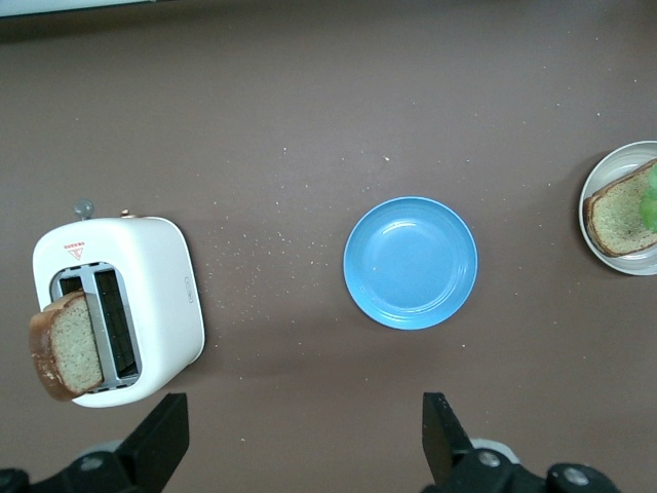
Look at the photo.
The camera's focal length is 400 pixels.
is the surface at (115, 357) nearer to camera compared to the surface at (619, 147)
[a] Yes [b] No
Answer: [a] Yes
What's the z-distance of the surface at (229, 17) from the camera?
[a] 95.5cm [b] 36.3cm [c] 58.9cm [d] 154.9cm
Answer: [c] 58.9cm
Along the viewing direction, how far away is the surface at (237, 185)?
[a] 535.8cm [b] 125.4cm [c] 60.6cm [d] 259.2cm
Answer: [c] 60.6cm
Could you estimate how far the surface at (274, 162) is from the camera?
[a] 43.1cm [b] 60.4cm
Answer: [b] 60.4cm
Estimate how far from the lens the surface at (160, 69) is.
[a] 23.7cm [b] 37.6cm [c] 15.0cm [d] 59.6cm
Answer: [d] 59.6cm
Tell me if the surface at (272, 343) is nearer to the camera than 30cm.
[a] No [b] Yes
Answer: [a] No
